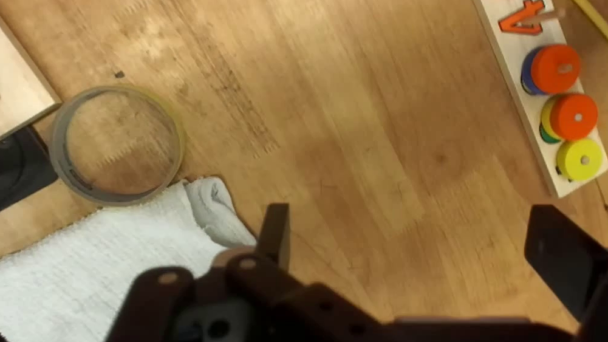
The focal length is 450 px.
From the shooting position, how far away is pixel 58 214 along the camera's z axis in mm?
328

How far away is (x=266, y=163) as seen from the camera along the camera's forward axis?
343 millimetres

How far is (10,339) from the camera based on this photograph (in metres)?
0.32

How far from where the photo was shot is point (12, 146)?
0.30 metres

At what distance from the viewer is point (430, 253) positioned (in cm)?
37.8

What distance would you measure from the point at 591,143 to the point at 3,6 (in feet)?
1.45

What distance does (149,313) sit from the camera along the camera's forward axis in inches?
3.84

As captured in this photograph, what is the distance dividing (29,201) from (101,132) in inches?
2.77

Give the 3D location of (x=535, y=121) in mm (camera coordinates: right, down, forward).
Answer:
(188, -40, 351)

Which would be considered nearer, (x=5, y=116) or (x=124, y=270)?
(x=5, y=116)

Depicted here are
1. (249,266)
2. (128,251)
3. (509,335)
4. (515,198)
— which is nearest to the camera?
(509,335)

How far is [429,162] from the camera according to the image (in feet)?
1.18

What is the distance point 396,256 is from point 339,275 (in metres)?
0.05

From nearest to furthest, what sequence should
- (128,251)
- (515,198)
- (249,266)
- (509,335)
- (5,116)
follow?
1. (509,335)
2. (249,266)
3. (5,116)
4. (128,251)
5. (515,198)

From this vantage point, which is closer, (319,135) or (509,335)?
(509,335)

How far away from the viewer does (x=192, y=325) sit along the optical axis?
110 millimetres

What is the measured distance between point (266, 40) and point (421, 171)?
0.16 m

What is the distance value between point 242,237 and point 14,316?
16.2cm

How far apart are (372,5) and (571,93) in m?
0.17

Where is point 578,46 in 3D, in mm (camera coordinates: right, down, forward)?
(227, -103, 356)

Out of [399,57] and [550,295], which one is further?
[550,295]

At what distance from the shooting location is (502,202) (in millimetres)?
377

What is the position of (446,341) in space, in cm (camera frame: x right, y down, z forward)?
(2.9, 3.4, 9.0)
